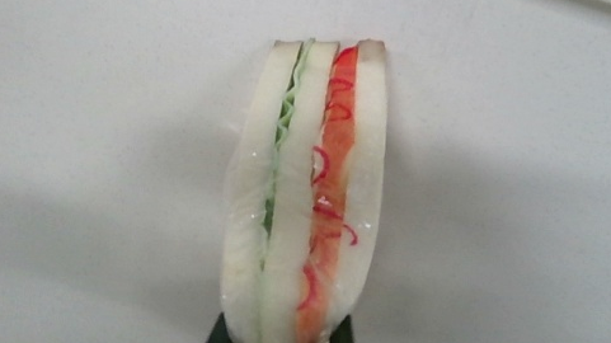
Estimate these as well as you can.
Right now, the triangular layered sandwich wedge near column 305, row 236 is 2 inches from the gripper tips.
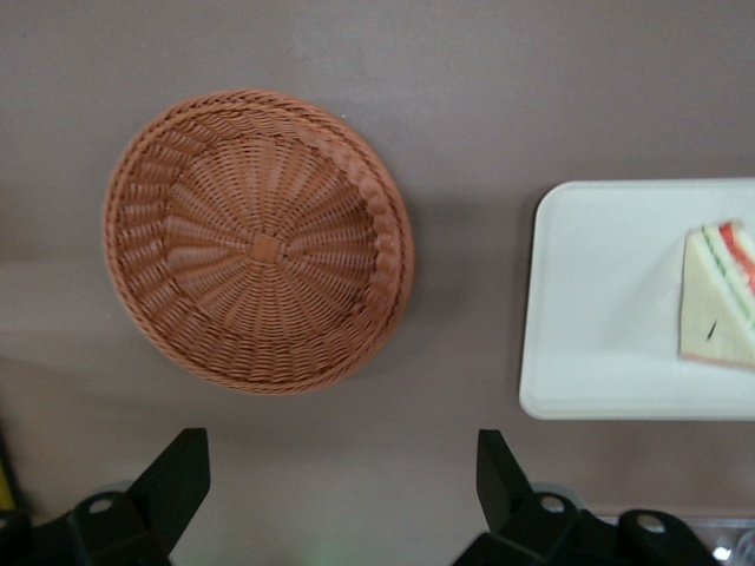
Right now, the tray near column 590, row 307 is 16 inches from the gripper tips.
